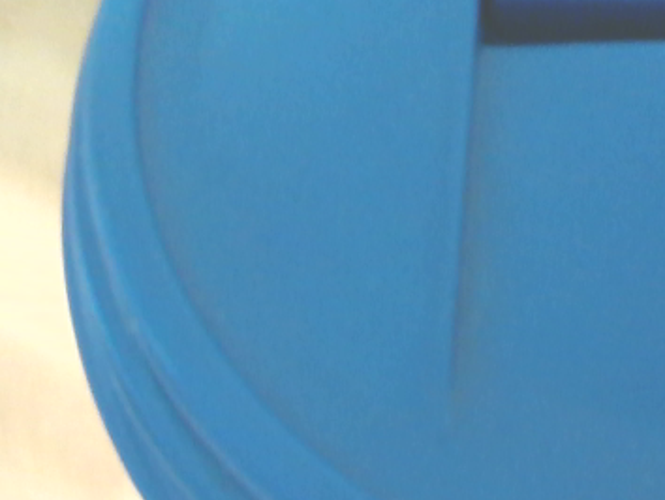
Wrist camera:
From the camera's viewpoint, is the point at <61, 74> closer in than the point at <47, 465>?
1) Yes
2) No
2
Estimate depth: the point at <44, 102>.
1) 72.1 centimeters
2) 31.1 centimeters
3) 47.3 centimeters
3
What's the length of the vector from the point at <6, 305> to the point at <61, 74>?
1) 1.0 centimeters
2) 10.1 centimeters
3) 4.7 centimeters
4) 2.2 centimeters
2
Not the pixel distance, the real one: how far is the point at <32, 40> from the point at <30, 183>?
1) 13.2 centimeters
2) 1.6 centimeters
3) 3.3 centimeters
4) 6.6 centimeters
4
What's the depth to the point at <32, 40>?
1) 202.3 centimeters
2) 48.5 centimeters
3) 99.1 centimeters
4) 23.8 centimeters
2
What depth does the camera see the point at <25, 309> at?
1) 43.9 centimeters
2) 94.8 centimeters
1
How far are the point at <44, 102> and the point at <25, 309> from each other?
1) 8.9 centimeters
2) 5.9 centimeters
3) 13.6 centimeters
1
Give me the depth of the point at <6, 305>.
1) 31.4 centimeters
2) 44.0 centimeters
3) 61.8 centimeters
2
